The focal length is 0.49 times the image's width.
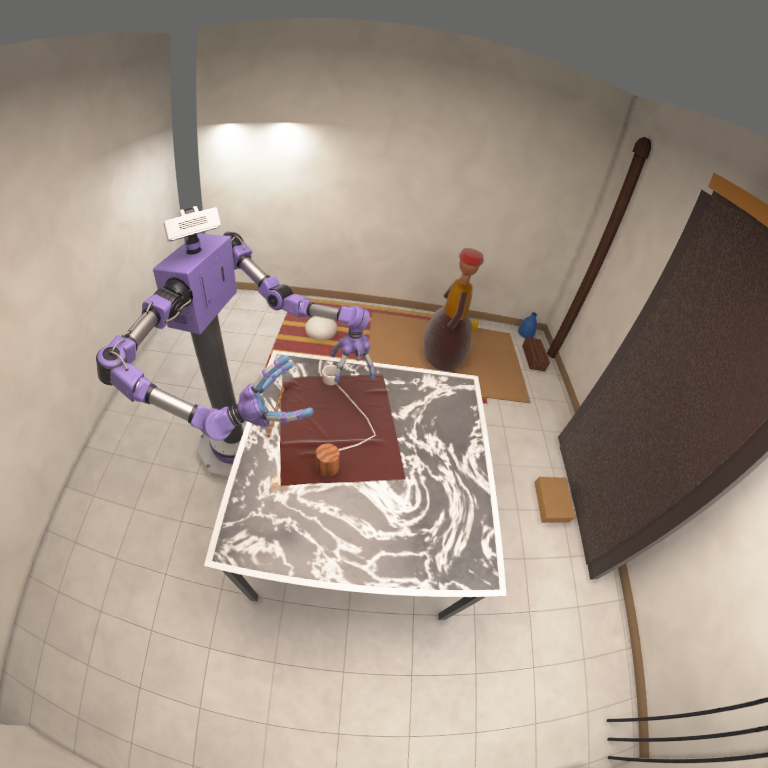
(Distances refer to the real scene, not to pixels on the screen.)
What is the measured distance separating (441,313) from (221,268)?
1.858m

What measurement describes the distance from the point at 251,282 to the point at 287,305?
2.292 metres

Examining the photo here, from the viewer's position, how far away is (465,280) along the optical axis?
8.780 feet

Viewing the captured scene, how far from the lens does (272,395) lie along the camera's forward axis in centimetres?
175.0

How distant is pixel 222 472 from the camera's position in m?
2.170

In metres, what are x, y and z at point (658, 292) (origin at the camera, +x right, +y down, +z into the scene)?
(1.573, -0.524, 1.722)

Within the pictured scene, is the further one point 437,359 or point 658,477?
point 437,359

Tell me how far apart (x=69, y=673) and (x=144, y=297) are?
2.889 m

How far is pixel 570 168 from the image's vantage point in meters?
2.554

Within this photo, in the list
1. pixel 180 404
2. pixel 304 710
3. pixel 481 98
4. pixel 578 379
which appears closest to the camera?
pixel 180 404

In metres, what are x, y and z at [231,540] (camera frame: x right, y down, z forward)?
(-0.565, 0.580, 1.239)

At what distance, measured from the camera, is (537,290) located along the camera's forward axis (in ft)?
11.377

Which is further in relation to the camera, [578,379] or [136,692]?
[578,379]

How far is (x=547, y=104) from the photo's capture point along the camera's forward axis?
7.195 ft

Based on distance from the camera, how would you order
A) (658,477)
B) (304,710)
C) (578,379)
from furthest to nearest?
(578,379) → (658,477) → (304,710)

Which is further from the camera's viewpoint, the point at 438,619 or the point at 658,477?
the point at 438,619

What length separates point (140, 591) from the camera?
1.584 meters

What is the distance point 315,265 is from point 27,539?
10.722ft

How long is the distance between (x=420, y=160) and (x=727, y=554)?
10.972ft

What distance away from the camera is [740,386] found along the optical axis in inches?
43.66

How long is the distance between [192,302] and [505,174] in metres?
2.627

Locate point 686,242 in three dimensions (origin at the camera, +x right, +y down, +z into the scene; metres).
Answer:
(1.617, -0.756, 1.462)

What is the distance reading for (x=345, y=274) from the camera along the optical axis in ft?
11.422
